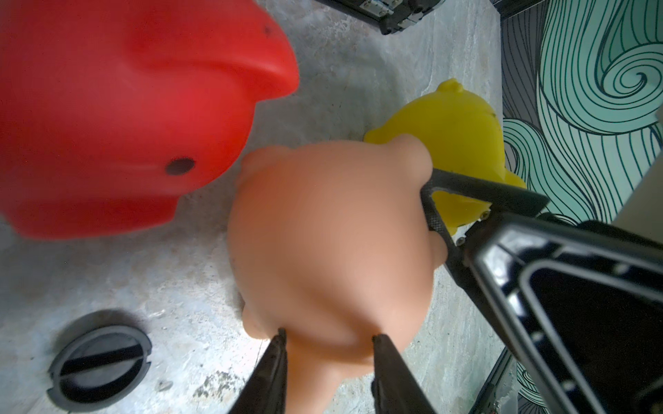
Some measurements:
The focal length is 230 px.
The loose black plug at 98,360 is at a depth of 108 mm.
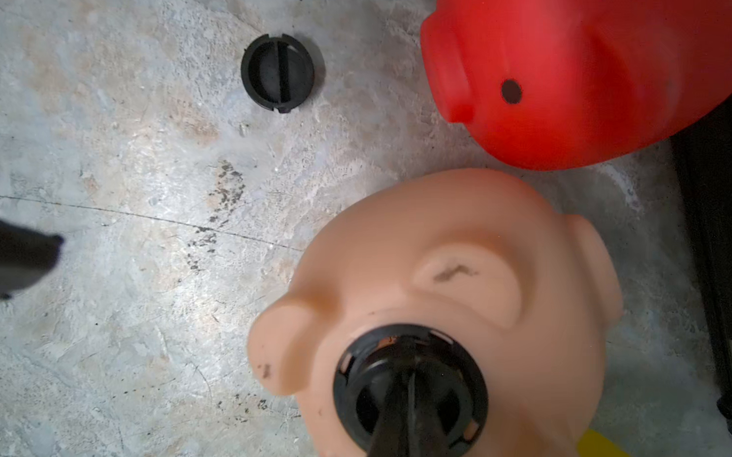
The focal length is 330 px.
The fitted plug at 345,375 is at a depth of 98 mm.
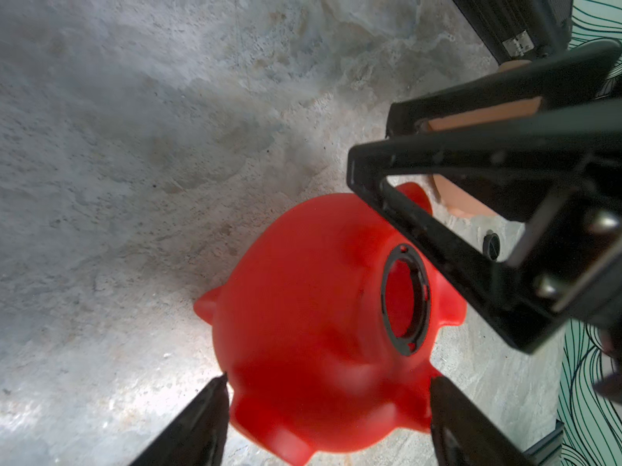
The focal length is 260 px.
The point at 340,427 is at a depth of 85 mm.
